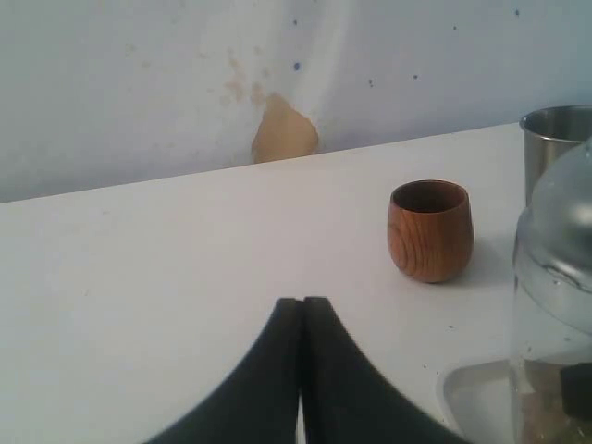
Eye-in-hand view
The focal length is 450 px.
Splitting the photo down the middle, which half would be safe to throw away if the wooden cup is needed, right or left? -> Left.
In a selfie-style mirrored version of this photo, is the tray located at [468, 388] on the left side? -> Yes.
